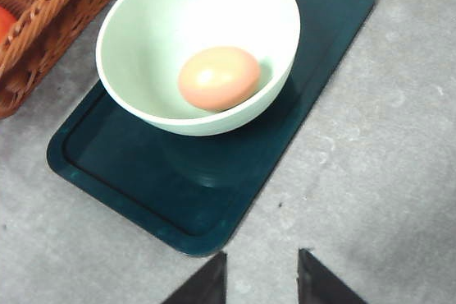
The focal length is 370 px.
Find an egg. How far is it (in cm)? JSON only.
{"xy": [218, 77], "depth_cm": 24.1}
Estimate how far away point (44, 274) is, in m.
0.259
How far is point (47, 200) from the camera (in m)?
0.278
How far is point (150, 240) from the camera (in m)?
0.259
